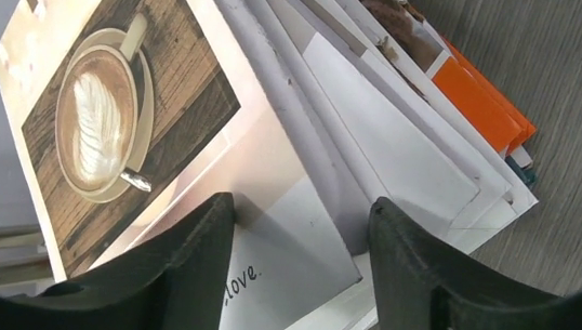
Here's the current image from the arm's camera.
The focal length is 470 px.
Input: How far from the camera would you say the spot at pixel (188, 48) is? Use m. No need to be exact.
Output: 0.17
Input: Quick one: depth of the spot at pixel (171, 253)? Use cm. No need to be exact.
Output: 10
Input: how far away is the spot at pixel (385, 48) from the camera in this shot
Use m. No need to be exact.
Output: 0.24
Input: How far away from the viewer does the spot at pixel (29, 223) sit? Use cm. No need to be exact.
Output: 60
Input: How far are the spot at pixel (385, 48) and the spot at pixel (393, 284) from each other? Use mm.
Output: 164
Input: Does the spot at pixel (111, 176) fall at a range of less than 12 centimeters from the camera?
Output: no
